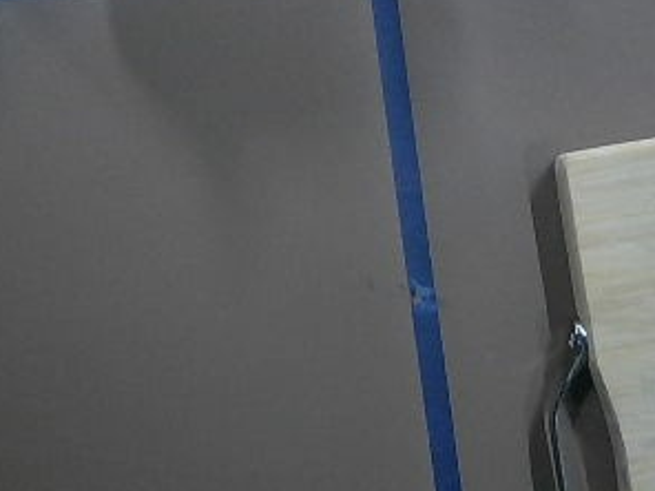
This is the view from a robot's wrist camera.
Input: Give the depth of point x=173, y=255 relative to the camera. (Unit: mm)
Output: 389 millimetres.
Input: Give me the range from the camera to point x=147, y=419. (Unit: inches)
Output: 15.5 inches.
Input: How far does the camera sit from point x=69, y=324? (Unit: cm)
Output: 39.2 centimetres.
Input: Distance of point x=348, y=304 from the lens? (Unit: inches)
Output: 15.3 inches.
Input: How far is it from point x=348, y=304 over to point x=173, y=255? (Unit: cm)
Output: 6.7 centimetres.
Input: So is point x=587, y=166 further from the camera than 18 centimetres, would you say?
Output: Yes.
